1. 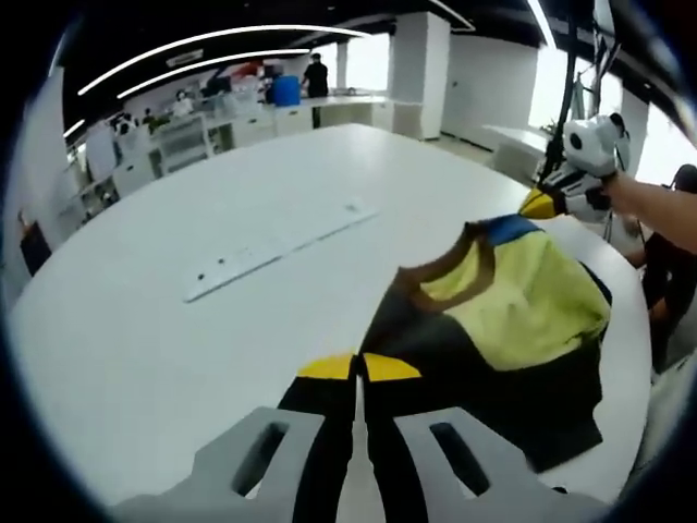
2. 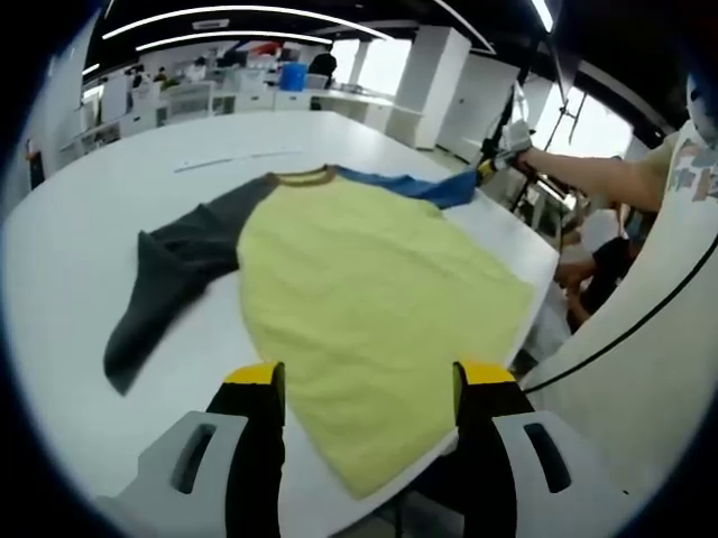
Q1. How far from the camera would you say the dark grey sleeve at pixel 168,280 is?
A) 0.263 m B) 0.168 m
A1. B

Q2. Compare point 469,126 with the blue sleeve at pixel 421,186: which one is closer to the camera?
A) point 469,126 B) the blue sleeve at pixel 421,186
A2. B

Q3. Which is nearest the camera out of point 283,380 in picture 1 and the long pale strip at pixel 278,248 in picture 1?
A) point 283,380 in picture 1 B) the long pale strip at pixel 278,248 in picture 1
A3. A

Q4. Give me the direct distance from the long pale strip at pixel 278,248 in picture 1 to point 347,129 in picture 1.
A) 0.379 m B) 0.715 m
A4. B

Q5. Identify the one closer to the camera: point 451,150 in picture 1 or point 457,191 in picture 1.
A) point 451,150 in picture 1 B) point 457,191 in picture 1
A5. B

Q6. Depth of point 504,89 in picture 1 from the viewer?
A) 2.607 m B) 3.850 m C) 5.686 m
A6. A

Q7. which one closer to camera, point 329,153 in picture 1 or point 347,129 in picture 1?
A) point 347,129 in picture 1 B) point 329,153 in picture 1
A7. B

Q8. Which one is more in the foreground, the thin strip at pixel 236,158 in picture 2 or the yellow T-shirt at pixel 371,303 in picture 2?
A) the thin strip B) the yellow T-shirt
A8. B

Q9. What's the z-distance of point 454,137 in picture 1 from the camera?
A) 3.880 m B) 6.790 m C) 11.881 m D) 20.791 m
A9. A

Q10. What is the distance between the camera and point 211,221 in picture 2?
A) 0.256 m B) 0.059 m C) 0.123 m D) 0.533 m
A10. A

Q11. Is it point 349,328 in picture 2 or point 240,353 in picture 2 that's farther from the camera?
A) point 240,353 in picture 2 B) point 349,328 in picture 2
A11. B

